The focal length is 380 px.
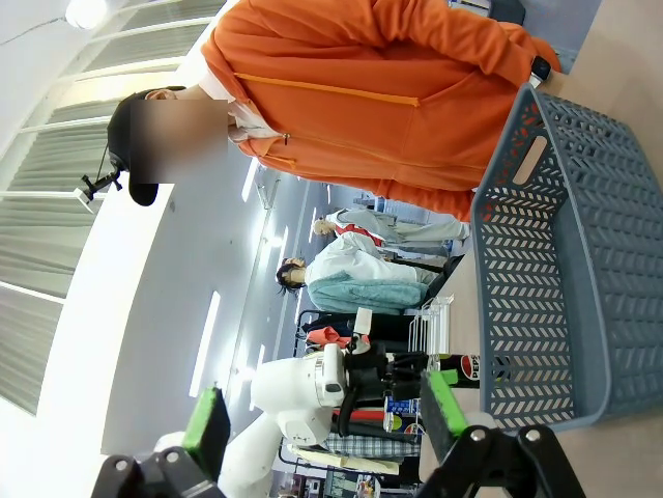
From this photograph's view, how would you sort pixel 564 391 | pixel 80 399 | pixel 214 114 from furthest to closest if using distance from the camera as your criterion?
pixel 80 399 → pixel 214 114 → pixel 564 391

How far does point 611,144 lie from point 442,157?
1.195 feet

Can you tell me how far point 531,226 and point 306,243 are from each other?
4475 mm

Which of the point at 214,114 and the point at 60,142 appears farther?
the point at 60,142

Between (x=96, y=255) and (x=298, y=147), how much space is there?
2050 millimetres

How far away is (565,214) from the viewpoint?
0.441 meters

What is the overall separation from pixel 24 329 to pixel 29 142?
1.746 meters

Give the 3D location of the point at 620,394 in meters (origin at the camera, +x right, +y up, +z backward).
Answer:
(0.205, -0.098, -0.197)

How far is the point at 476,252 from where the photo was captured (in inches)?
17.58

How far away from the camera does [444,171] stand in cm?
67.3

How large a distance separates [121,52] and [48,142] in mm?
1214

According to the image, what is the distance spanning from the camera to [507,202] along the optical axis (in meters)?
0.454

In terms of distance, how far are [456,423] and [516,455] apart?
2.2 cm

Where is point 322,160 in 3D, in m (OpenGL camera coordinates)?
(-0.019, 0.187, -0.714)

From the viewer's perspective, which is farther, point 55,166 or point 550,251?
point 55,166

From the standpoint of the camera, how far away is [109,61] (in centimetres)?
298.8

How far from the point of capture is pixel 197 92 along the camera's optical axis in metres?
0.648

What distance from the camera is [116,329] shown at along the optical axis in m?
1.960

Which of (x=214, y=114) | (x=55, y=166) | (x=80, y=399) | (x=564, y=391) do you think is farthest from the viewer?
(x=55, y=166)

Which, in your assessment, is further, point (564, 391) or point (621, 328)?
point (564, 391)

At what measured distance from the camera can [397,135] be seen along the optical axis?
0.613m

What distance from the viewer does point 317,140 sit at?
0.659 m

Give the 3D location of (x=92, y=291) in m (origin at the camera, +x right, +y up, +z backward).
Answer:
(-1.508, -0.218, -2.024)
